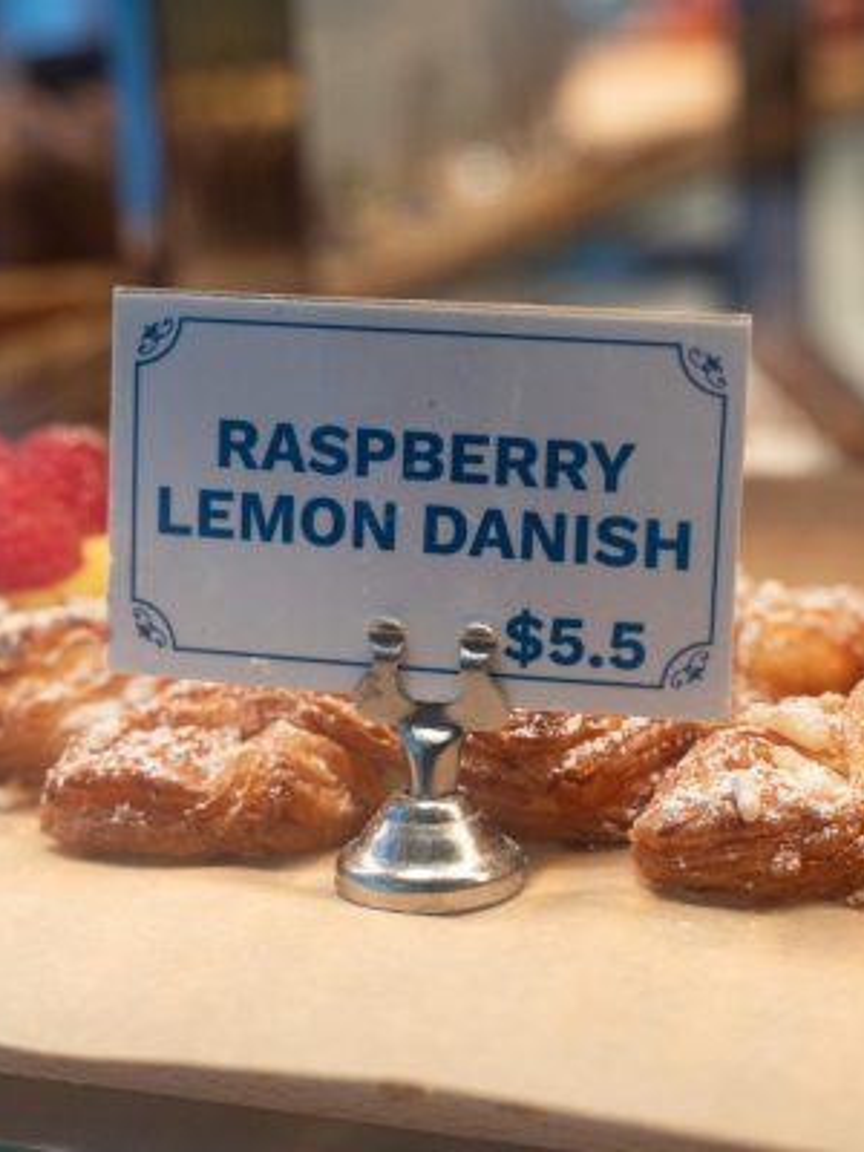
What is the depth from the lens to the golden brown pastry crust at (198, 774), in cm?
46.4
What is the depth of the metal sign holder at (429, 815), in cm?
44.6
